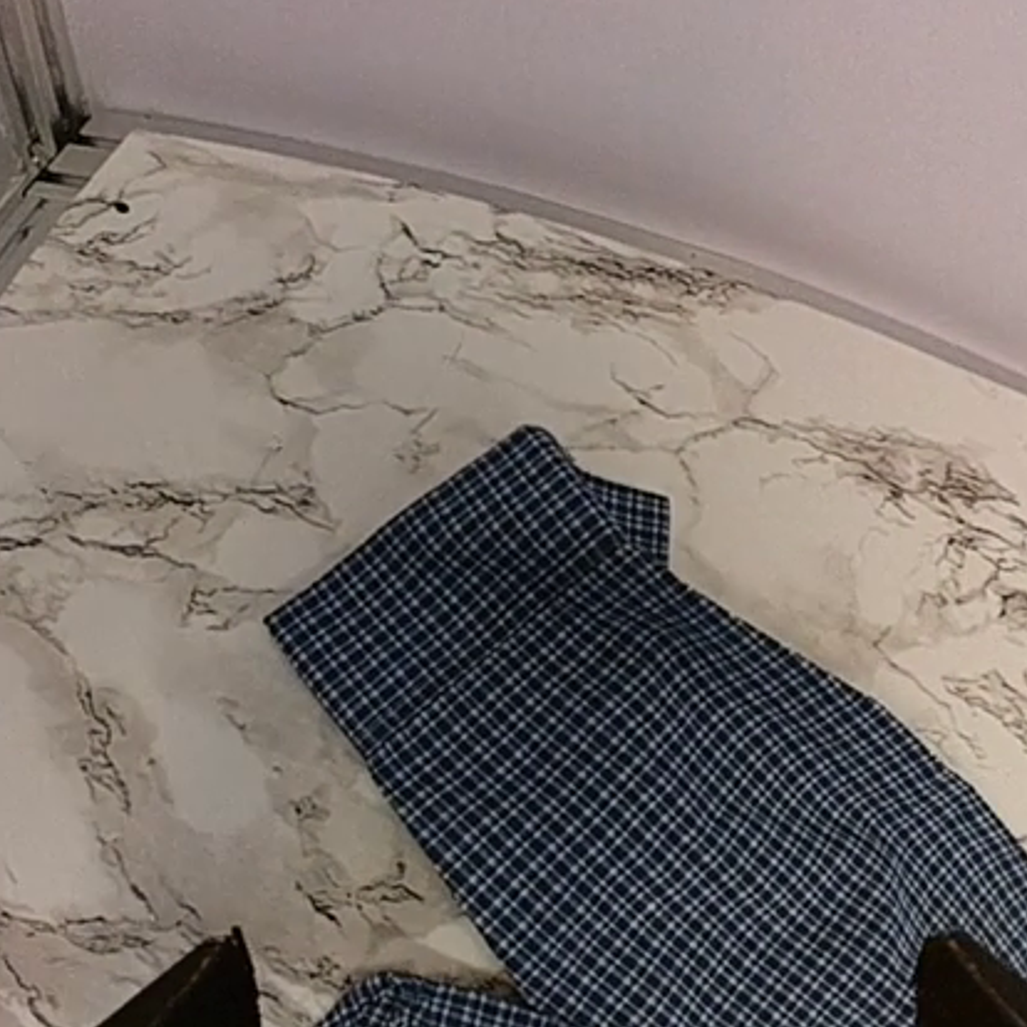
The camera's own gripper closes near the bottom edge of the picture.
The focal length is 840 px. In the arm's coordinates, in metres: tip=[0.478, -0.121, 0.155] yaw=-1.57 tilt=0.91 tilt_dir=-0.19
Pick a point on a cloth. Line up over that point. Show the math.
Cloth: pixel (705, 852)
Going straight down, the gripper lands at: (470, 960)
Offset right in the image ≈ 0.067 m
Offset up in the image ≈ 0.032 m
Image right, in the arm's axes = (cos(yaw), sin(yaw)) = (cos(-1.57), sin(-1.57)) = (0.001, -1.000)
Image up, in the arm's axes = (-sin(yaw), cos(yaw)) = (1.000, 0.001)
Move = offset right * image right + offset up * image up = 0.067 * (0.001, -1.000) + 0.032 * (1.000, 0.001) = (0.032, -0.067) m
New position = tip + move = (0.478, -0.121) + (0.032, -0.067) = (0.510, -0.188) m
Length of the move = sqrt(0.032^2 + (-0.067)^2) = 0.074 m
Lined up already (within 0.02 m)? 0.074 >= 0.02, so no
